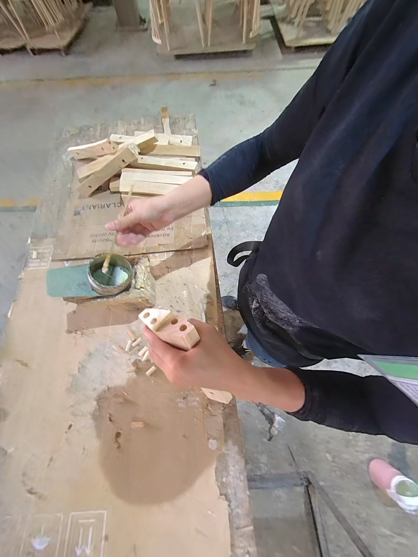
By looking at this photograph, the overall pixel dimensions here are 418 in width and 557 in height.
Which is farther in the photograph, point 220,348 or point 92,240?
point 92,240

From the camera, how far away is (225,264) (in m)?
1.415

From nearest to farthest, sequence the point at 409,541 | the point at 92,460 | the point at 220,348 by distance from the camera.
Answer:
the point at 220,348, the point at 92,460, the point at 409,541

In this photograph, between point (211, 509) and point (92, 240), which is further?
point (92, 240)

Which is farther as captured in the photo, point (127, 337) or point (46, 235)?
point (46, 235)

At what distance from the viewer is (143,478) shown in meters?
0.419

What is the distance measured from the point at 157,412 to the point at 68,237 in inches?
24.67

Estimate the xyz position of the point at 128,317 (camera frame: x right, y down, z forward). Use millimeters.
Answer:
(-240, 115, 547)

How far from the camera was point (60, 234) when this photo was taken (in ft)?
2.131

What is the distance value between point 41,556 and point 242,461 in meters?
0.450

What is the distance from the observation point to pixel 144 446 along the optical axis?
0.438 m

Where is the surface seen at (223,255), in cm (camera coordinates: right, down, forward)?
(11.2, -17.9, 144.3)

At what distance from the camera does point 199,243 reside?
2.005ft

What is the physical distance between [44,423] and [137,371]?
25.0 centimetres

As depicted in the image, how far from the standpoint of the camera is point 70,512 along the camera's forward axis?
403 mm

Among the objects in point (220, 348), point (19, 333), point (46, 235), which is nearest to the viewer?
point (220, 348)

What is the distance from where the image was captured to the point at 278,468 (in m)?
1.008

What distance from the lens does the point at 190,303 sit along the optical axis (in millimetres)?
556

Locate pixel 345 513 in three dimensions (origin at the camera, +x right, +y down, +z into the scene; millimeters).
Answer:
(689, 1184, 928)

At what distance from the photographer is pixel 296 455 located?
3.437 ft

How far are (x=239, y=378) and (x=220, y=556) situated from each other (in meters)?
0.463

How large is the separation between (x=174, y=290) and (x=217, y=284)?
0.441ft

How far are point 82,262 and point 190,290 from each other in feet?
1.250
